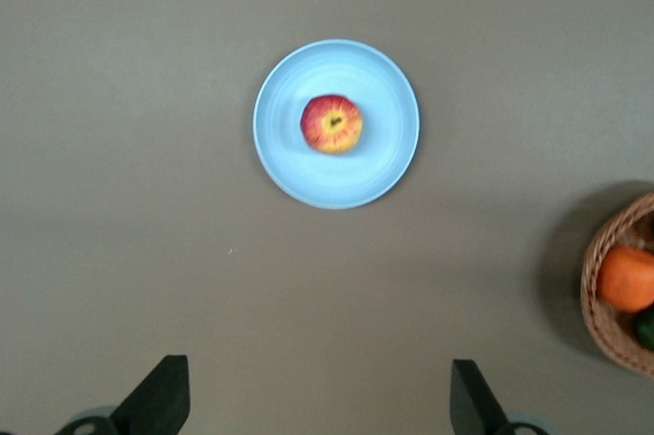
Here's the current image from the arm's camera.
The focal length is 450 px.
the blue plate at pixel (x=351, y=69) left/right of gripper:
right
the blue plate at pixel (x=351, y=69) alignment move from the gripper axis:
1.3 cm to the right, then 20.7 cm up
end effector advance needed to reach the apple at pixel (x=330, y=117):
34.0 cm
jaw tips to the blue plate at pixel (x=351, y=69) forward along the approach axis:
39.3 cm
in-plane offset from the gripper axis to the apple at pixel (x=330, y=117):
1.0 cm to the left, then 14.3 cm up
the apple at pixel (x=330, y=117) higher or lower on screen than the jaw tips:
higher
